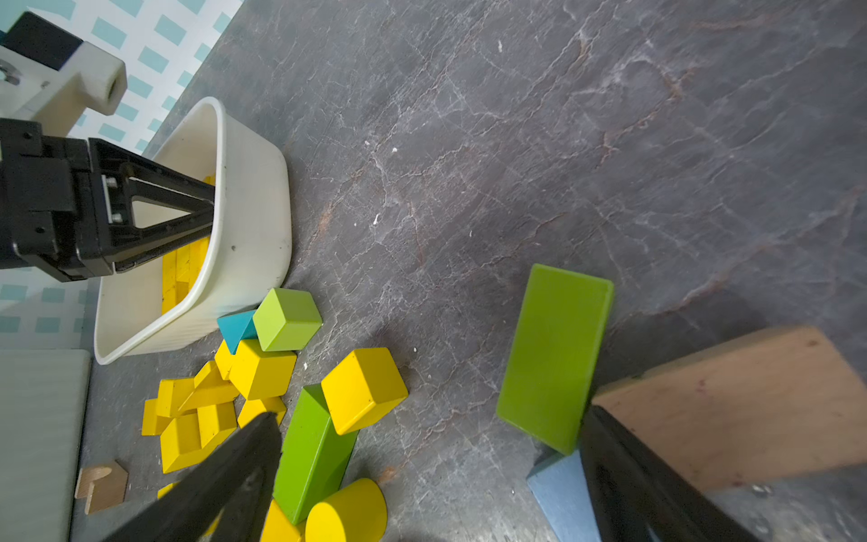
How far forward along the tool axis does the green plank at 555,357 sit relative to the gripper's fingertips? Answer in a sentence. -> The axial distance from the jaws to the green plank at 555,357 is 2.1cm.
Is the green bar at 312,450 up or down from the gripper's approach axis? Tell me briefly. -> Move down.
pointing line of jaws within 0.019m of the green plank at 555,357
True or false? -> false
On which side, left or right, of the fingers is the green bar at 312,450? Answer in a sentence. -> For alignment with the green bar at 312,450, the direction of travel is left.
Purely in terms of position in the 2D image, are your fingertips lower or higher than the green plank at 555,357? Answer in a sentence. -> The fingertips are lower in the 2D image.
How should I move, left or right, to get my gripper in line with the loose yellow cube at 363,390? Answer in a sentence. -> To reach the loose yellow cube at 363,390, the hand has to go left.
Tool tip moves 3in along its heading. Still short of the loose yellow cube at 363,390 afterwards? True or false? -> false
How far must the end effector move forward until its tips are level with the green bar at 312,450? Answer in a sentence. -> The fingertips would come level with the green bar at 312,450 after a forward move of 4.2cm.
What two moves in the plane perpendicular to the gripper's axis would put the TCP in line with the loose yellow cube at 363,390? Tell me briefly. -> Go 3.3cm to the left and 3.4cm down.
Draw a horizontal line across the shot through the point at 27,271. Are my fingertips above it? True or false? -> False.
